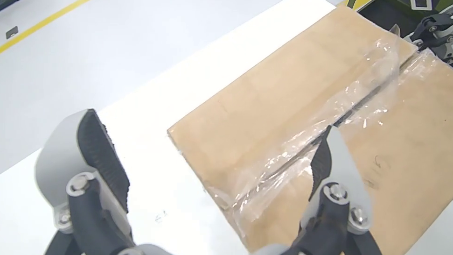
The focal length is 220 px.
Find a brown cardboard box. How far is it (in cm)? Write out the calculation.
Pixel: (418, 153)
Endpoints: (280, 48), (417, 239)
Apparent span = sqrt((417 - 280)^2 + (239 - 48)^2) = 235 px
Physical span ≈ 24.4 cm
Distance = focal length * physical span / apparent span = 220 * 24.4 / 235 = 22.8 cm
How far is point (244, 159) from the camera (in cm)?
23.9
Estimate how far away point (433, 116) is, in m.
0.226
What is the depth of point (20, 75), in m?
1.522
